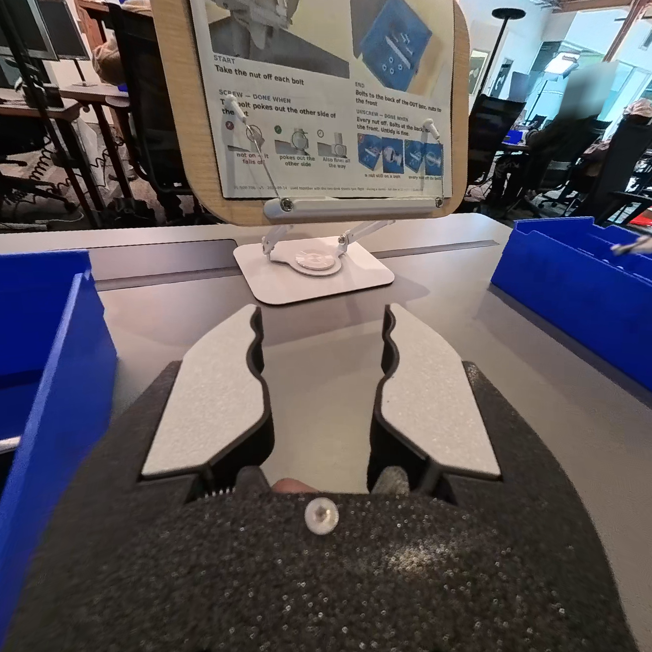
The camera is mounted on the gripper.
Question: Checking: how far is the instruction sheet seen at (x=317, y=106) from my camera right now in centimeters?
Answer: 26.0 cm, roughly.

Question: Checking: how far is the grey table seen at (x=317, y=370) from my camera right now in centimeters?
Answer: 28.1 cm, roughly.

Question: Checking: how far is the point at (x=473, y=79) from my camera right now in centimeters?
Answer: 489.0 cm, roughly.

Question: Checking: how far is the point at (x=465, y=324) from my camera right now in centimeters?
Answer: 37.3 cm, roughly.

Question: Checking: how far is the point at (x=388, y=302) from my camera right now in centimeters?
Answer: 39.0 cm, roughly.

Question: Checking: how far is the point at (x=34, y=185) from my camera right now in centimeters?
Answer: 193.0 cm, roughly.

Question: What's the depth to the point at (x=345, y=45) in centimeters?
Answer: 26.2 cm, roughly.

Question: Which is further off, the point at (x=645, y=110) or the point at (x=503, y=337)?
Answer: The point at (x=645, y=110), I'd say.

